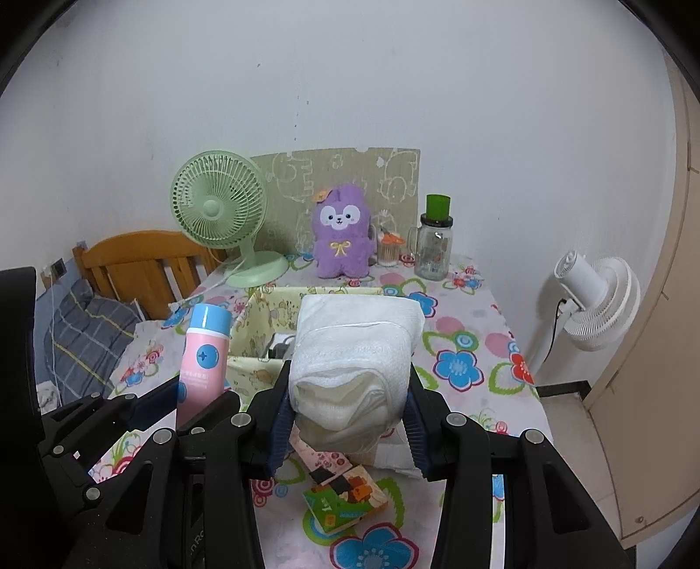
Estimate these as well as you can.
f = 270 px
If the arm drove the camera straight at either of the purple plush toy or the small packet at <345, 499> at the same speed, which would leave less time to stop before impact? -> The small packet.
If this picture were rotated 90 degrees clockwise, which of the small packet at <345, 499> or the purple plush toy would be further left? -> The small packet.
